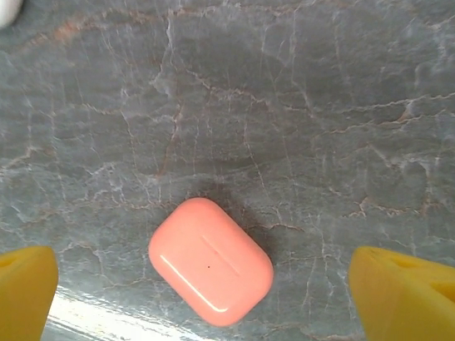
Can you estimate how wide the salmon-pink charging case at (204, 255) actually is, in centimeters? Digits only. 5.8
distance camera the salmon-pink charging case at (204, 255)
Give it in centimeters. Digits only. 15.4
